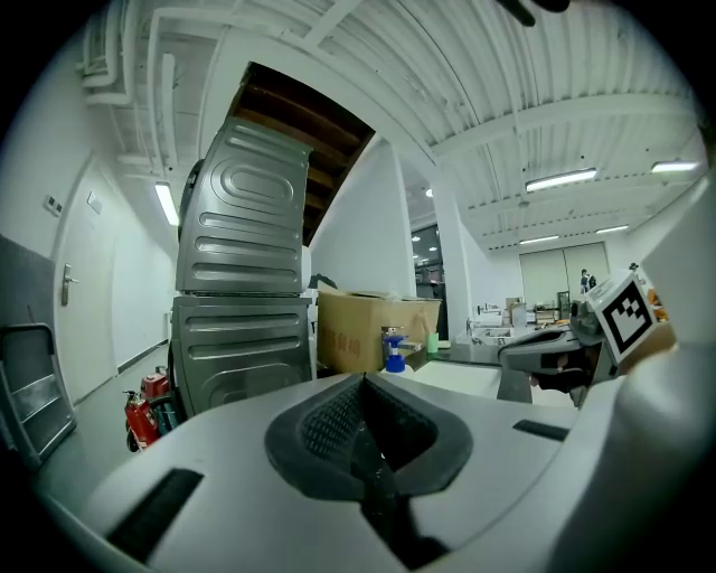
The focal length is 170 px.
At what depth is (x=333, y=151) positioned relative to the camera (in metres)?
1.438

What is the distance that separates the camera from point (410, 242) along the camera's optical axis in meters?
1.309

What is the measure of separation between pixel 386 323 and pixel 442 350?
37.3 centimetres

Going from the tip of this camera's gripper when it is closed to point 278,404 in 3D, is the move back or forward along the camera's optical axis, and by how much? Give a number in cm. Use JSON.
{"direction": "back", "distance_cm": 4.4}

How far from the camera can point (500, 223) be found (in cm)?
330.5

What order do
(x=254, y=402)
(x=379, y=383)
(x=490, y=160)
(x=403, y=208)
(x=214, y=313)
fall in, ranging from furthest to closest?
1. (x=490, y=160)
2. (x=403, y=208)
3. (x=214, y=313)
4. (x=379, y=383)
5. (x=254, y=402)

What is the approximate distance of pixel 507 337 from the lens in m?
0.985

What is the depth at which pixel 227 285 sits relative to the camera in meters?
0.499

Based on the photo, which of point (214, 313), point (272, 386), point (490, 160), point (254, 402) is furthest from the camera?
point (490, 160)

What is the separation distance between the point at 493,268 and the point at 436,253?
2274 millimetres

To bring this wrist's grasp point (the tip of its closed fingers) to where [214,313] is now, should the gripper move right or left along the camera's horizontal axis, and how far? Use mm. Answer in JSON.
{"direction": "left", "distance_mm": 497}

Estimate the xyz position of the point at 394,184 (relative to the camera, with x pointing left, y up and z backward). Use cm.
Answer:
(-29.8, 91.9, -133.7)

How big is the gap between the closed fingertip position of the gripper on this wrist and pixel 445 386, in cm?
51.4

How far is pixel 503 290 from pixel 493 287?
362 mm

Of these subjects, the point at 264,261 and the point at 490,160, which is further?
the point at 490,160

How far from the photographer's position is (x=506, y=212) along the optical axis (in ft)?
8.346

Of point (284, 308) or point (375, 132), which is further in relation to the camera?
point (375, 132)

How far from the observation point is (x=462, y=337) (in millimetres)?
1242

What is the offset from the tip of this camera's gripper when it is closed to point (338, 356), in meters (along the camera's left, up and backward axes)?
(0.122, -0.300, -0.727)

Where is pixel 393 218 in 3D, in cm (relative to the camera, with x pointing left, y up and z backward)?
(-27.5, 58.4, -134.6)

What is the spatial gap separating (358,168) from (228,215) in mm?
1636

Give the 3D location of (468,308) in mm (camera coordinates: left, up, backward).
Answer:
(-1148, -213, -1623)

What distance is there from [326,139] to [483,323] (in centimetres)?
243.7

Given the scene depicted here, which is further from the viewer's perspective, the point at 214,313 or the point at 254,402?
the point at 214,313

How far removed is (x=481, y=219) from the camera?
127.58 inches

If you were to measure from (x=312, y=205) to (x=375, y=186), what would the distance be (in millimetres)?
732

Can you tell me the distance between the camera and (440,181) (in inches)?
72.53
